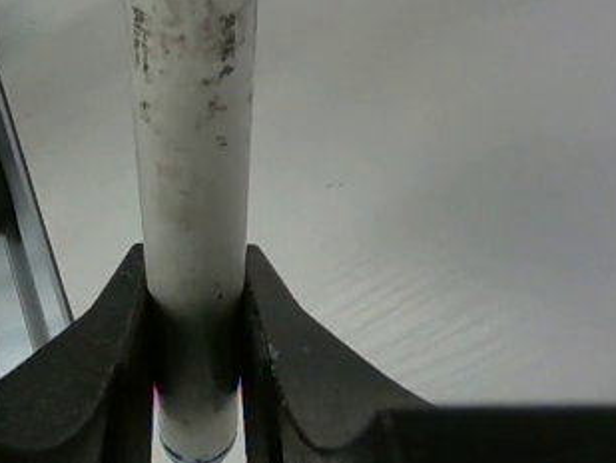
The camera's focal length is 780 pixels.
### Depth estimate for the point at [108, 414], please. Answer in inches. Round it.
3 inches

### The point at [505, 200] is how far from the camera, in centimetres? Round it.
28 centimetres

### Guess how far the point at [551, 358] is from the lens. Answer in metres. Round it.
0.27 metres

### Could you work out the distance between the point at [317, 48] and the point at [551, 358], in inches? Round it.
6 inches

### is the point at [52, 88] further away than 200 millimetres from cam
Yes

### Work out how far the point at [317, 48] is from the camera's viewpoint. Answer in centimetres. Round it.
33 centimetres

